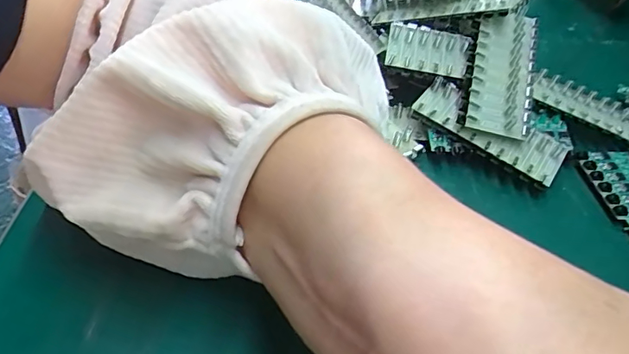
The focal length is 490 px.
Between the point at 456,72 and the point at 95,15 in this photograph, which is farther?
the point at 456,72

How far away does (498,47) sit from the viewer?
274 mm

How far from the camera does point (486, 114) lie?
0.258 metres

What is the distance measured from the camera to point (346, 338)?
110 mm

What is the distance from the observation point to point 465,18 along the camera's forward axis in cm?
28.6

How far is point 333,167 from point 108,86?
0.289 ft

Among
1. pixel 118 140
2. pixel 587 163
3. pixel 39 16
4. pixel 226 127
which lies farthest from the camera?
pixel 587 163

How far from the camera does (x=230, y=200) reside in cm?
14.8

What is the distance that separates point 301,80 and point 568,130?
195 millimetres

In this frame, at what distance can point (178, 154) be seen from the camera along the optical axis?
0.524 feet

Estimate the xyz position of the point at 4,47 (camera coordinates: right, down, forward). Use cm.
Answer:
(-12.5, -5.3, 20.0)

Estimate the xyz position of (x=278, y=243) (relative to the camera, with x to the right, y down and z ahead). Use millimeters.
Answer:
(-10, 18, 137)

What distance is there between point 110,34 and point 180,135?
0.075 m

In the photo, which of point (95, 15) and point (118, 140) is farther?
point (95, 15)

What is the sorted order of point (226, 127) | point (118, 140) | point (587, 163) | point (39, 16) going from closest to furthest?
1. point (226, 127)
2. point (118, 140)
3. point (39, 16)
4. point (587, 163)

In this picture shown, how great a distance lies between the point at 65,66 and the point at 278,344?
5.76 inches

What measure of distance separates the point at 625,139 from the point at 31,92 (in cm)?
31.1

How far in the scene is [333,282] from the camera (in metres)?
0.110

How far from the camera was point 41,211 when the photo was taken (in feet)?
0.676

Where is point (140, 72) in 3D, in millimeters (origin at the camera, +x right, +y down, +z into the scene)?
(-56, -33, 159)

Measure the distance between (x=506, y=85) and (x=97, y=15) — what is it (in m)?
0.203

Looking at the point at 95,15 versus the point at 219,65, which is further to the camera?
the point at 95,15

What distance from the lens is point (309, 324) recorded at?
0.126 metres
